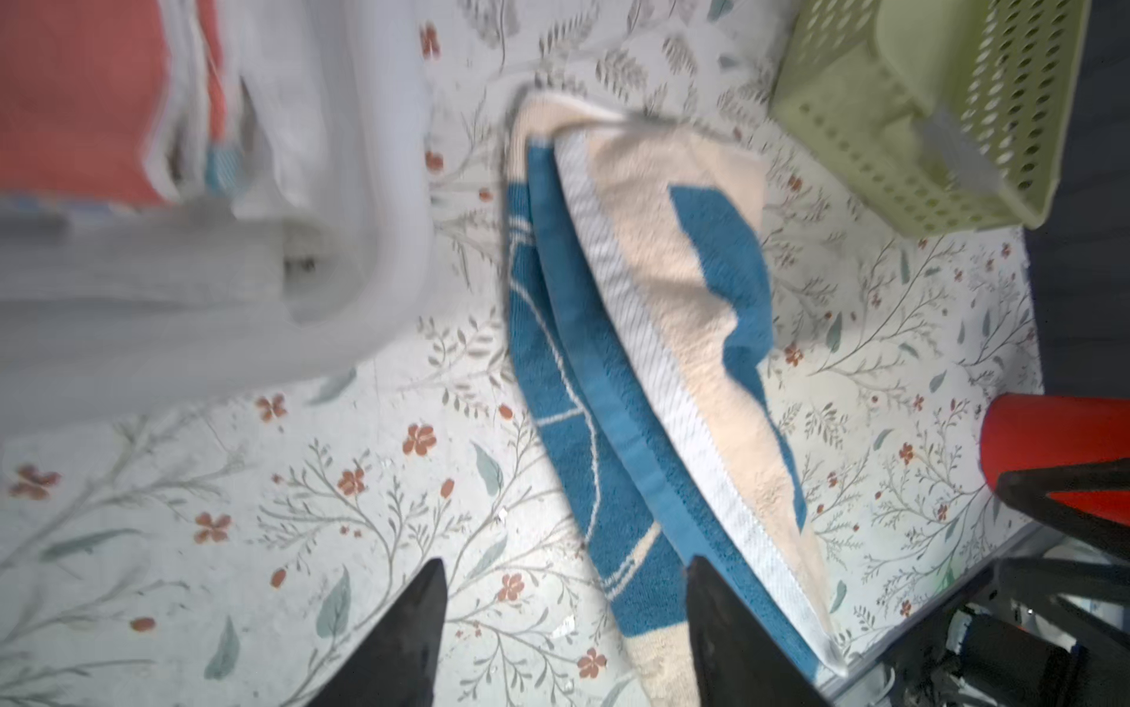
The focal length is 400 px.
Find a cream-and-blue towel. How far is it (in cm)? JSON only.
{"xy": [641, 334], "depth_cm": 18.5}
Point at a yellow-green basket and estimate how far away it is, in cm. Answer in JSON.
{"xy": [892, 67], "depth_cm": 22.7}
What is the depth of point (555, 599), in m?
0.237
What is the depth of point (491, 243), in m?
0.226
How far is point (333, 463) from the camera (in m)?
0.196
